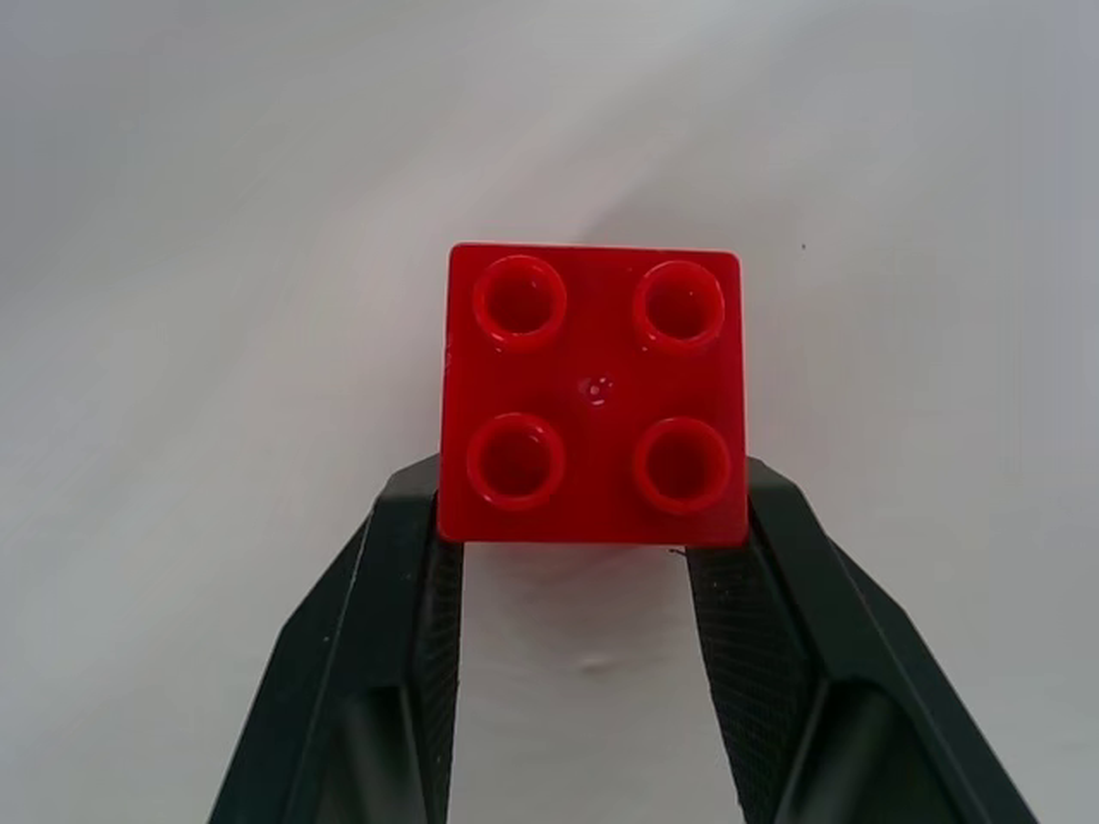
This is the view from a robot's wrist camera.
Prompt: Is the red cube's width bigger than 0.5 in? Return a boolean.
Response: True

